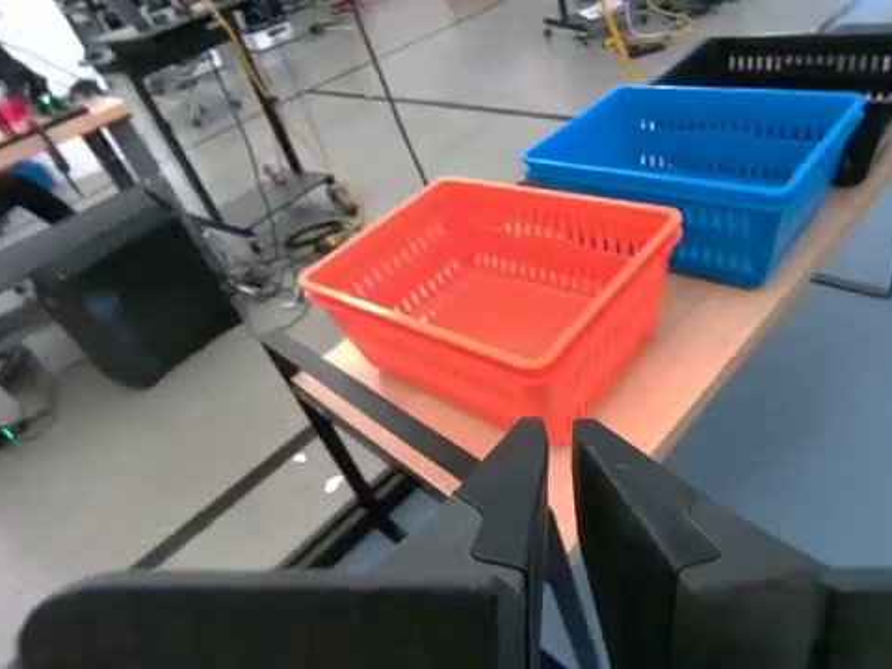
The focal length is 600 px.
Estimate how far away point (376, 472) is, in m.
0.455
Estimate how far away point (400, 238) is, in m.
0.332
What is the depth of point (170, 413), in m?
2.131
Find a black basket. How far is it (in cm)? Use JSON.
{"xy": [872, 64], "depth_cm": 39.0}
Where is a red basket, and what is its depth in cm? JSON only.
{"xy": [491, 294], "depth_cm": 35.6}
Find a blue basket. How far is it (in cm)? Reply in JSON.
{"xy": [723, 155], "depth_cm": 36.6}
